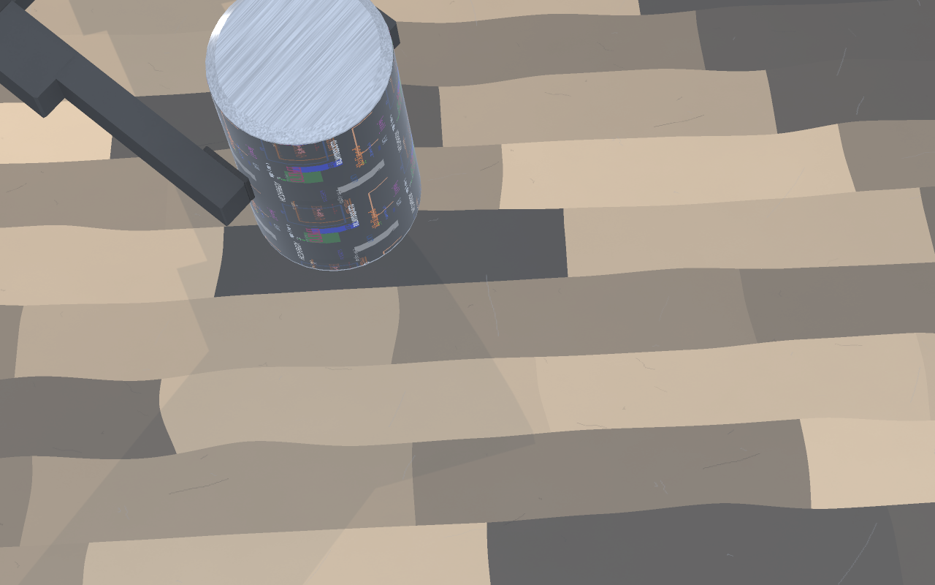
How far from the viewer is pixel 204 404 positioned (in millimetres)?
1144

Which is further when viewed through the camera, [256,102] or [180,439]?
[180,439]

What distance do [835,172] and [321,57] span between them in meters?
0.387

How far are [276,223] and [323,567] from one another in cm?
15.8

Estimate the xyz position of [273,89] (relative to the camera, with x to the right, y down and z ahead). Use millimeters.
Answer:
(-67, -70, 924)

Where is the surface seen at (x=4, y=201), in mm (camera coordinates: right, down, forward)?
(-215, -42, 1244)

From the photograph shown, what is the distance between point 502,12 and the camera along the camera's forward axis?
52.70 inches

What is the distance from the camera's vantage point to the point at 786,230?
3.987ft

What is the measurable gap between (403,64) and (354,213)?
34.0 cm

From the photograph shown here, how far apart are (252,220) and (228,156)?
4.8 centimetres

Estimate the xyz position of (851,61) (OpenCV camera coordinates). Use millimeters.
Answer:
(187, -113, 1304)

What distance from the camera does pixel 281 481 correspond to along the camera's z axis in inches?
43.72

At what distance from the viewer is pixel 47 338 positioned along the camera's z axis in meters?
1.176

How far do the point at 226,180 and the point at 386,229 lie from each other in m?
0.071

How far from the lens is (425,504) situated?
1.099 meters

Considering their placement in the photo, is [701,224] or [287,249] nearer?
[287,249]

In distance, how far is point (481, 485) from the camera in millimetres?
1106

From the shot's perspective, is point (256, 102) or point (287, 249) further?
point (287, 249)

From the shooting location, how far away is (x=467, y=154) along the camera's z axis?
1260mm

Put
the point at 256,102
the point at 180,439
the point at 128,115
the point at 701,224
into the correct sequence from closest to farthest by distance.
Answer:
the point at 256,102 → the point at 128,115 → the point at 180,439 → the point at 701,224

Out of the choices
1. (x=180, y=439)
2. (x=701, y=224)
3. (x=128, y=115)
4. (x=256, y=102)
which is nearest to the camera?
(x=256, y=102)

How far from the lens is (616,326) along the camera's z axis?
117.3cm

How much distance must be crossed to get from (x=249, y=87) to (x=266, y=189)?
0.054m
